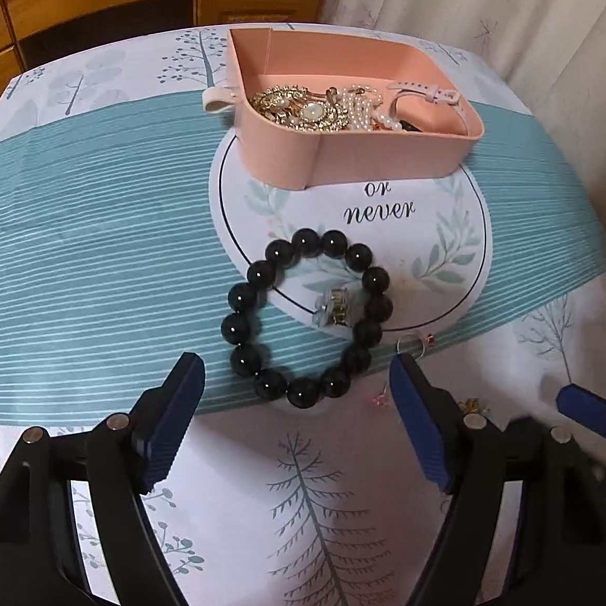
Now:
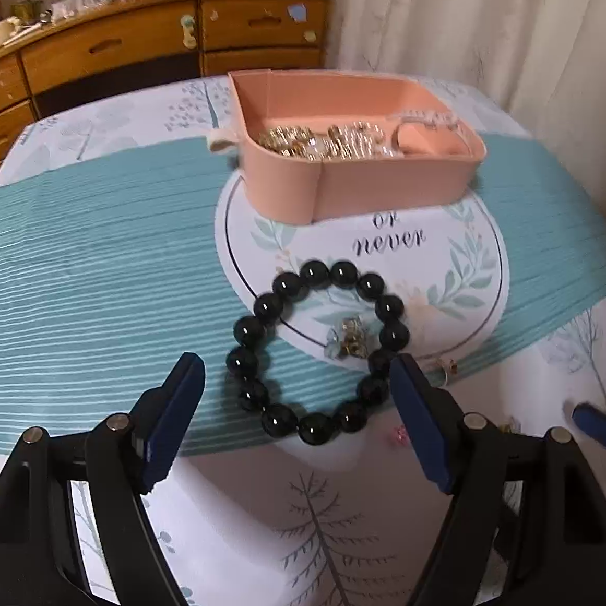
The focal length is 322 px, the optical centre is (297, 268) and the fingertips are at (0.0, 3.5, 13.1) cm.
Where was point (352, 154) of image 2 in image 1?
[349, 120]
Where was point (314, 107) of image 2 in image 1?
[313, 66]
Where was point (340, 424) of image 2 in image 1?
[325, 389]
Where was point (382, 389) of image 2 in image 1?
[364, 358]
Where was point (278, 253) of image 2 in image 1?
[271, 218]
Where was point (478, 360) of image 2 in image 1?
[454, 334]
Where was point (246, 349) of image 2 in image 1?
[239, 316]
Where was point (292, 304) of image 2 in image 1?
[283, 271]
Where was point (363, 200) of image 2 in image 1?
[357, 169]
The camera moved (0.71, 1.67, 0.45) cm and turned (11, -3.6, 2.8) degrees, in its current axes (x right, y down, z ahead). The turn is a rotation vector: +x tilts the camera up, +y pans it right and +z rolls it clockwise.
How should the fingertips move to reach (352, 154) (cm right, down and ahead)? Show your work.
In image 1: (349, 120)
Lens distortion: too large to triangulate
Estimated depth ≈ 23.5 cm
Right of the camera ≈ 4.2 cm
Down from the camera ≈ -8.7 cm
Offset = (right, down, depth) - fingertips = (4.2, -8.7, 23.5) - (0.0, 3.5, 13.1) = (4.2, -12.2, 10.4) cm
Would the fingertips close on that exact spot? no
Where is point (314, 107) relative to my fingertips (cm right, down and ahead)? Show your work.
In image 1: (313, 66)
Lens distortion: too large to triangulate
Estimated depth ≈ 27.2 cm
Right of the camera ≈ 1.6 cm
Down from the camera ≈ -14.9 cm
Offset = (right, down, depth) - fingertips = (1.6, -14.9, 27.2) - (0.0, 3.5, 13.1) = (1.6, -18.4, 14.1) cm
Would the fingertips close on that exact spot? no
